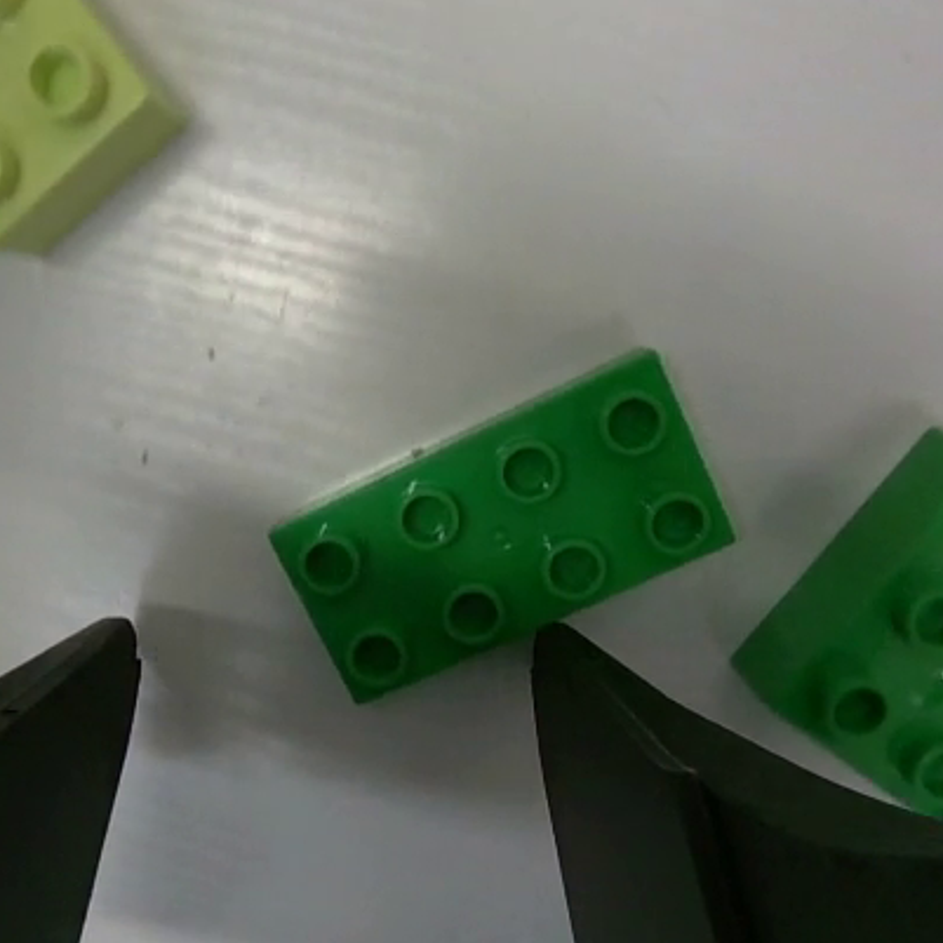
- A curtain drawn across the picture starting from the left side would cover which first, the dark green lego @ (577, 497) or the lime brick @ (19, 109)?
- The lime brick.
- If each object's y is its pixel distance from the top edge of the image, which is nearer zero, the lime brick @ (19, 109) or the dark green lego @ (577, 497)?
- The lime brick.
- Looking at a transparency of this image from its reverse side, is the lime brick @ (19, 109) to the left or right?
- Right.
